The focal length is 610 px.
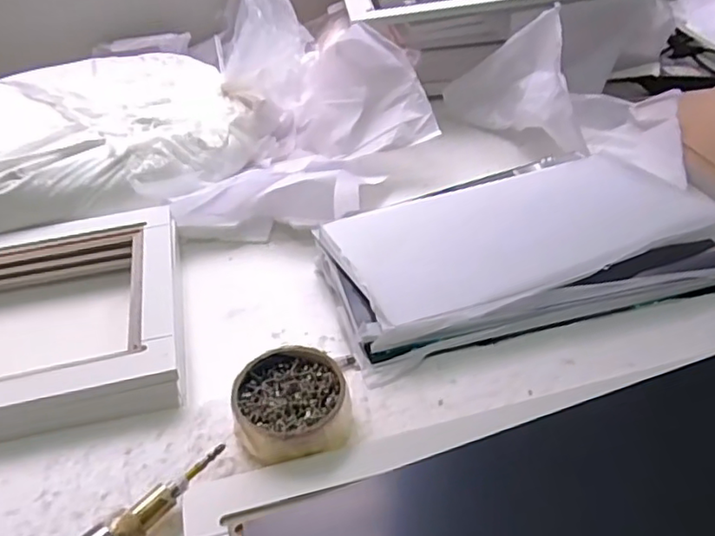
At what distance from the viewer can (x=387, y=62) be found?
831 millimetres

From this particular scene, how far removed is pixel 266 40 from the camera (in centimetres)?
77.7

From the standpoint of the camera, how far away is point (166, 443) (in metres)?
0.454

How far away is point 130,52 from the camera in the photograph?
1023 millimetres

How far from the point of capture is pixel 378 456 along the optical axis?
16.96 inches

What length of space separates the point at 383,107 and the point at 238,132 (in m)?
0.197

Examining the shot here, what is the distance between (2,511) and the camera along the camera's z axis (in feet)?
1.357

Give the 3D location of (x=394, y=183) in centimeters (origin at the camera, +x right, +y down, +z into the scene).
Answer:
(4.7, -10.9, 78.4)

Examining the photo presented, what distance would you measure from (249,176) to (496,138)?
36.4cm

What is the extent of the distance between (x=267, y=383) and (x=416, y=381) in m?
0.121

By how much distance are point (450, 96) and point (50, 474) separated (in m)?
0.733

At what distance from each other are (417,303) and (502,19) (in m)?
0.573

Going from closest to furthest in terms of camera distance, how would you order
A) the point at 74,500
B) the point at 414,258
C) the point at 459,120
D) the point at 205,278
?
1. the point at 74,500
2. the point at 414,258
3. the point at 205,278
4. the point at 459,120

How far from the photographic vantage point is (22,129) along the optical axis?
74.3 centimetres

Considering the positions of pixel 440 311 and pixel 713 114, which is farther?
pixel 713 114

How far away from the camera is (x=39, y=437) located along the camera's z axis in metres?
0.463

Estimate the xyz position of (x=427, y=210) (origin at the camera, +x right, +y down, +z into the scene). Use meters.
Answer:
(0.072, -0.060, 0.635)

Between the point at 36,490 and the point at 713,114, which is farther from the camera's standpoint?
the point at 713,114

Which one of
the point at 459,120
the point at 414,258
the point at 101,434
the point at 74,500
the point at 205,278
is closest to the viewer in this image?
the point at 74,500

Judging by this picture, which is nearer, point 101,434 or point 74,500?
point 74,500

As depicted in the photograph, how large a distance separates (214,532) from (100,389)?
159mm

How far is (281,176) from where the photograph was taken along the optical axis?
72.0cm

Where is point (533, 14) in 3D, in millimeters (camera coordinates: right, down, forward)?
(251, -363, 877)
